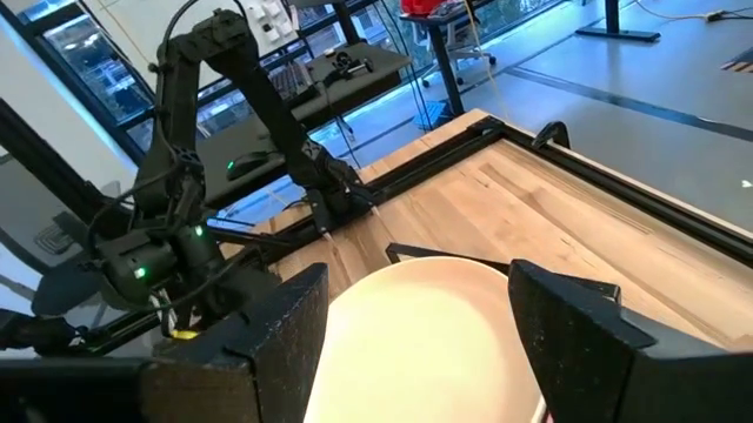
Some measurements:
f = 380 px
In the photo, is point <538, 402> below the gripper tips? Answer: yes
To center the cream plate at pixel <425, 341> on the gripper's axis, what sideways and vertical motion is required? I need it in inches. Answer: 0.8 inches to the right; 5.5 inches down
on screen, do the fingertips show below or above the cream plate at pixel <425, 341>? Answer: above
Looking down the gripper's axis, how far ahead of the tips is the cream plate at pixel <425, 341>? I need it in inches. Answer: 5.7 inches
